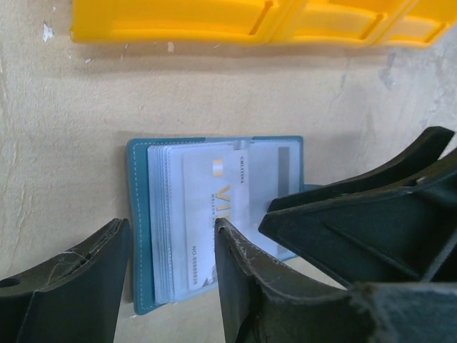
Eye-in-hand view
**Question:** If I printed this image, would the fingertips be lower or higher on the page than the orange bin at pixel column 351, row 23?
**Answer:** lower

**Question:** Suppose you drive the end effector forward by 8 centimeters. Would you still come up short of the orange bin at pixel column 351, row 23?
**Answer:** yes

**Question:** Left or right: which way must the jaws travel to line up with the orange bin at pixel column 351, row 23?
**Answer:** right

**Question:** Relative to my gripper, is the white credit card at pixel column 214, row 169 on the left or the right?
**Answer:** right

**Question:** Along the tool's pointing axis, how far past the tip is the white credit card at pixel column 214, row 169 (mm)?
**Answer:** approx. 51 millimeters

